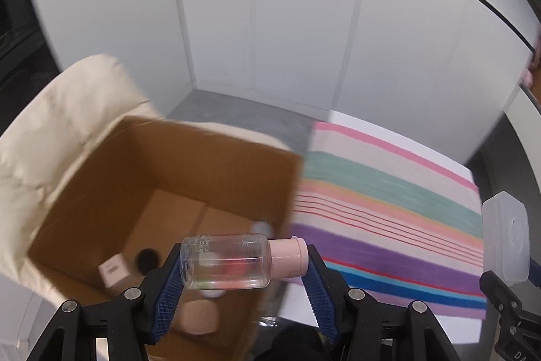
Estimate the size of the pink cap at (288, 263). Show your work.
Real size ~ 1.9 cm
Edge pixels: (287, 238), (290, 278)
Apparent size = sqrt((290 - 287)**2 + (278 - 238)**2) = 40 px
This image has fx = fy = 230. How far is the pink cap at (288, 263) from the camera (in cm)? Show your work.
Depth = focal length * real size / apparent size = 230 * 1.9 / 40 = 10.9 cm
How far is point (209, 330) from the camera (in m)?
0.335
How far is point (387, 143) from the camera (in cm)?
52.3
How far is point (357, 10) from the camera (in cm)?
63.4
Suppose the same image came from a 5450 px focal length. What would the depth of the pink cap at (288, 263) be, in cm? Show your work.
Depth = focal length * real size / apparent size = 5450 * 1.9 / 40 = 258.9 cm
